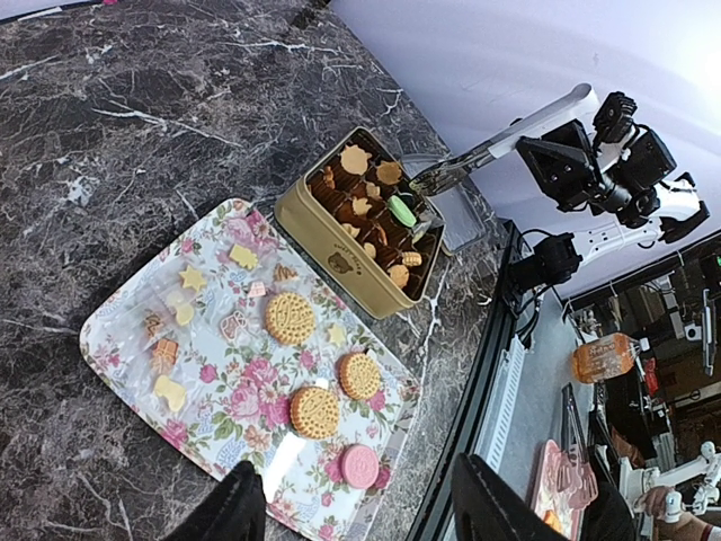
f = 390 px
Compare the depth of the spot at (78, 316) and the spot at (79, 79). Which is farther?
spot at (79, 79)
The spot at (282, 435) is how far from the camera, in cm?
30.4
How much farther than the spot at (42, 313) is the spot at (86, 258) from the camera, in cm?
3.7
Next, the distance between the spot at (79, 79) and the spot at (282, 435). (in cm)
39.4
